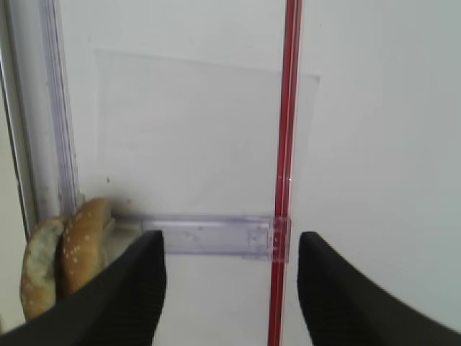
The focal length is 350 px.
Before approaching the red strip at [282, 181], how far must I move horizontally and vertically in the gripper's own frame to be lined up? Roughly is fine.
Shift 4 cm right and 4 cm down.
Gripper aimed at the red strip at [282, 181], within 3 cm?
No.
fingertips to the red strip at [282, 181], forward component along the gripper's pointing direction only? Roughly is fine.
Around 14 cm forward.
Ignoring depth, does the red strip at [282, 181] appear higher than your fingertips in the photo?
Yes.
